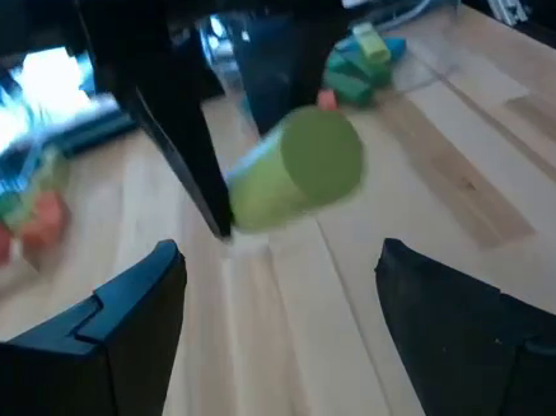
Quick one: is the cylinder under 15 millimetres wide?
nope
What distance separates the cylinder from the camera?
118 millimetres
